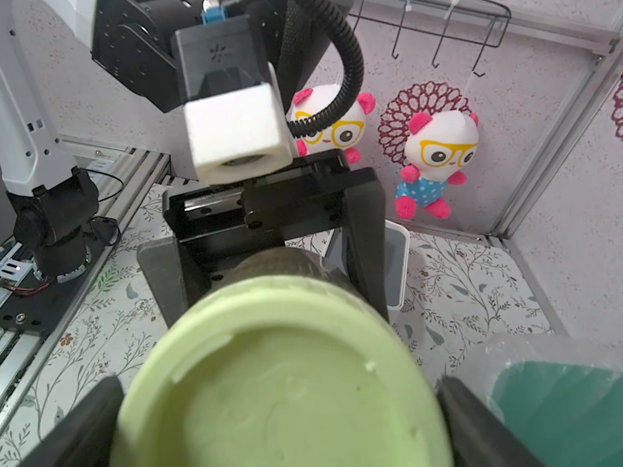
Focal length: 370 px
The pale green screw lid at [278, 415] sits 1.6 centimeters from the gripper's fingertips.
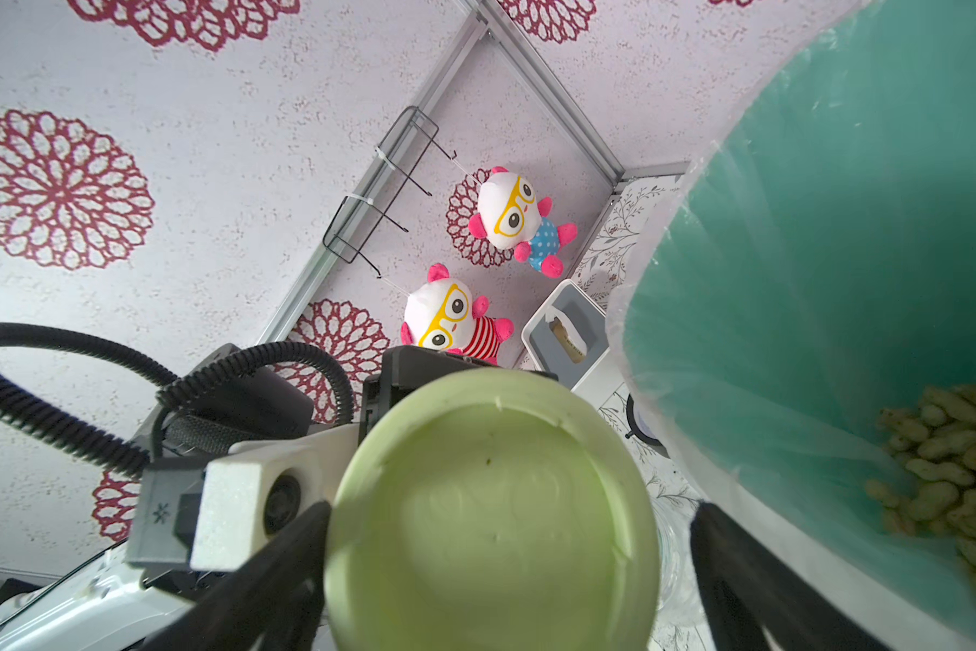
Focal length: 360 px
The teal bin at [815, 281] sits 23.4 centimeters from the gripper's fingertips.
